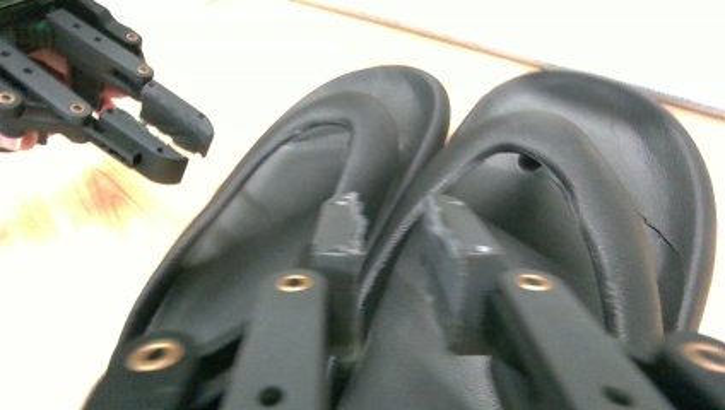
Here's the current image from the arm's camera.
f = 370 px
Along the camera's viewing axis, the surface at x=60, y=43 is 18.2 centimeters out.
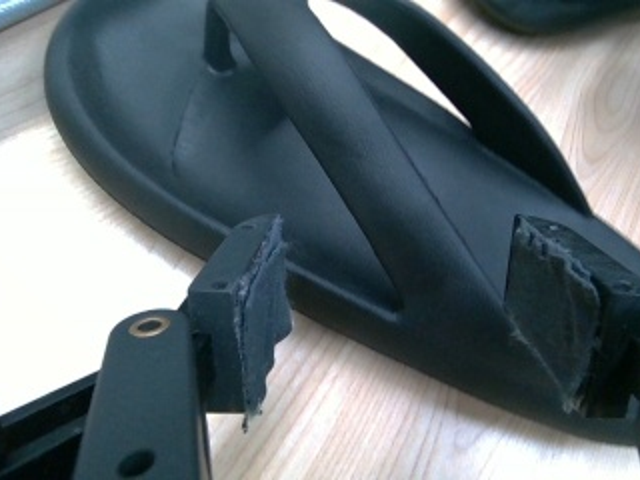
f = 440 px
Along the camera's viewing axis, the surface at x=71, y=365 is 13.7 centimeters out.
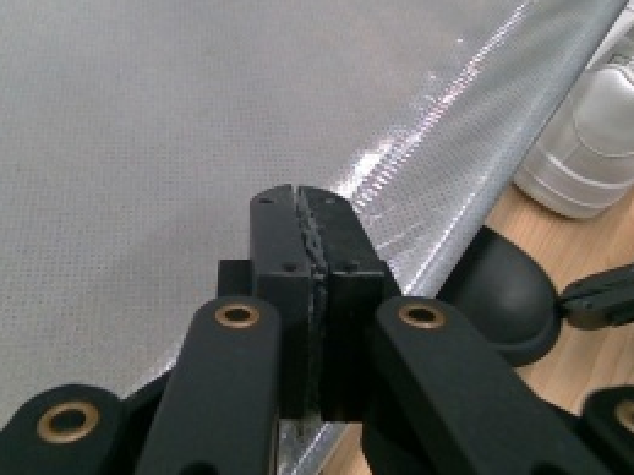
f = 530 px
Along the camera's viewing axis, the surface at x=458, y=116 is 15.4 centimeters out.
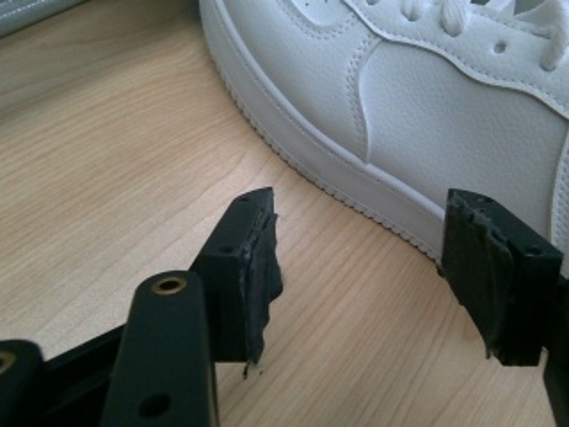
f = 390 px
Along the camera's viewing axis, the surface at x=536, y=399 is 15.8 centimeters out.
